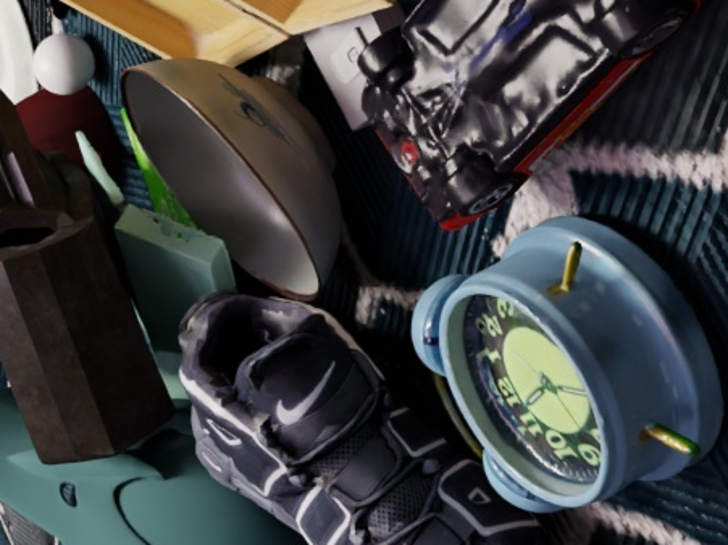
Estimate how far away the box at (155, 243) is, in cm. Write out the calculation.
Edge pixels: (79, 132), (168, 384)
True span ≈ 16.2 cm
Span in the image = sqrt((168 - 79)^2 + (384 - 132)^2) = 267 px
Focal length ≈ 1480 px
Depth = focal length * true span / span in the image = 1480 * 16.2 / 267 = 89.8 cm
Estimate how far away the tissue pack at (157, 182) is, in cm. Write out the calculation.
Edge pixels: (118, 108), (192, 228)
True span ≈ 8.3 cm
Span in the image = sqrt((192 - 118)^2 + (228 - 108)^2) = 141 px
Depth = focal length * true span / span in the image = 1480 * 8.3 / 141 = 87.1 cm
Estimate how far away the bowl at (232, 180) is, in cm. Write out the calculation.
Edge pixels: (145, 62), (318, 294)
True span ≈ 15.0 cm
Span in the image = sqrt((318 - 145)^2 + (294 - 62)^2) = 289 px
Depth = focal length * true span / span in the image = 1480 * 15.0 / 289 = 76.8 cm
